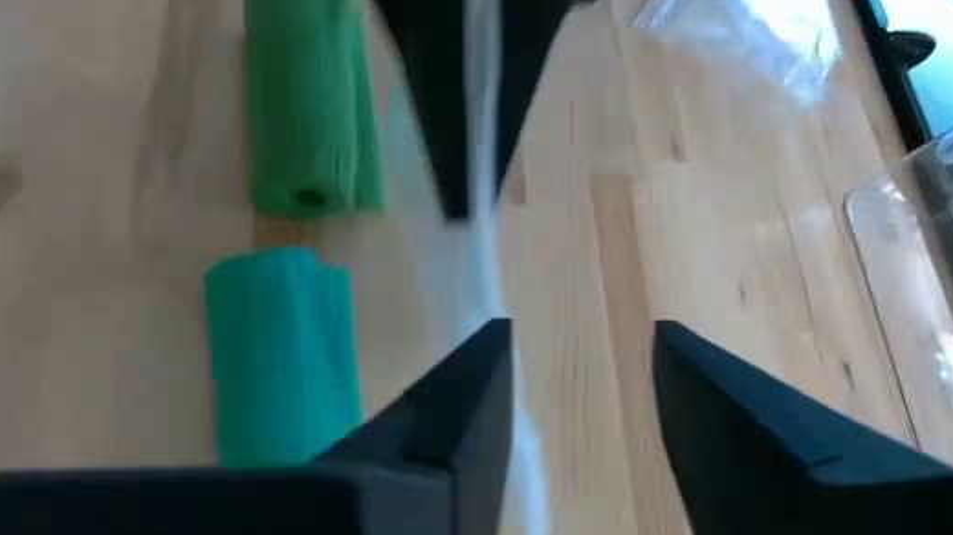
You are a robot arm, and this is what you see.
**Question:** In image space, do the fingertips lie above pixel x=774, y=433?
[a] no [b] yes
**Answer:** b

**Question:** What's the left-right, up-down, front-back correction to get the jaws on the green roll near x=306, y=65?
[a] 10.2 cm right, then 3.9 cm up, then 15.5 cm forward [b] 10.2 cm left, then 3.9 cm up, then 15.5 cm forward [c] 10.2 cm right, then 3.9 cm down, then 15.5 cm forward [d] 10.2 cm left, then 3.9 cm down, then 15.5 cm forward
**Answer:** b

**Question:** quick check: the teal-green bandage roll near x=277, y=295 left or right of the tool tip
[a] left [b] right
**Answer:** a

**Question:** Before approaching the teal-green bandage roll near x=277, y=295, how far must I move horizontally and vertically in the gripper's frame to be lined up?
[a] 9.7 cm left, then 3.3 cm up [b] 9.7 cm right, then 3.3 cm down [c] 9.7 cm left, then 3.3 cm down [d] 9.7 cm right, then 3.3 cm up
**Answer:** c

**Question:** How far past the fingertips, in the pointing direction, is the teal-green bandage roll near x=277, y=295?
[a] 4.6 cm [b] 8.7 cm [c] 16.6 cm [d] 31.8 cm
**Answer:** b

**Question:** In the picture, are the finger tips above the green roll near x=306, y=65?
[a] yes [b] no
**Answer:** b

